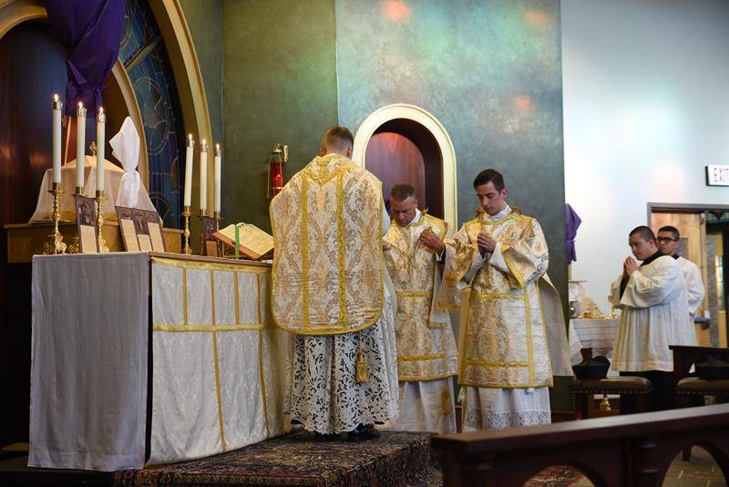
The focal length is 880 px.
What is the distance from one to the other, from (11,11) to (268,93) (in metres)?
3.15

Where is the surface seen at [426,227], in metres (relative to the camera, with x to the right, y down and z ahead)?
(0.45, -0.12, 6.39)

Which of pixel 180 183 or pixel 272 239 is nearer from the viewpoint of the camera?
pixel 272 239

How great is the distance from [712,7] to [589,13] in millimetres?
2277

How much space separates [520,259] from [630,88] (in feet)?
25.5

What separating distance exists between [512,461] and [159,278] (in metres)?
2.43

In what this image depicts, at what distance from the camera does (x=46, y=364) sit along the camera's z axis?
418 cm

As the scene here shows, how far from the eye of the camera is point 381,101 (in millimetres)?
8320

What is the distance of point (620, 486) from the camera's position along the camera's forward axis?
237 centimetres

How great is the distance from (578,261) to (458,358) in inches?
250

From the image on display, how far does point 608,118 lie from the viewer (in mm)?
12352

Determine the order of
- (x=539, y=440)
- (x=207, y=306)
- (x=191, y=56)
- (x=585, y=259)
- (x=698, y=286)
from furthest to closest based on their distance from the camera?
(x=585, y=259) > (x=698, y=286) > (x=191, y=56) > (x=207, y=306) > (x=539, y=440)

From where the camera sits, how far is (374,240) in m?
4.82

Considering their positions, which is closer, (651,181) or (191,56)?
(191,56)

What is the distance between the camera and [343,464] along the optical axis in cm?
402

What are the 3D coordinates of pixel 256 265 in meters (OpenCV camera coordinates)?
(-0.62, 0.13, 5.04)

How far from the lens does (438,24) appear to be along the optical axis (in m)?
8.69

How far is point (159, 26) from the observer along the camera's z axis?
287 inches

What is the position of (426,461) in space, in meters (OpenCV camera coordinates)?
(0.35, 1.23, 4.98)

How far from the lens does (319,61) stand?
8133 mm

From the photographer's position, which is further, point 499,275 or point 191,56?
point 191,56

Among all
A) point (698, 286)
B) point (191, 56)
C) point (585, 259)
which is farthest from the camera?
point (585, 259)

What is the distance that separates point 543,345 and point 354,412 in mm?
1653
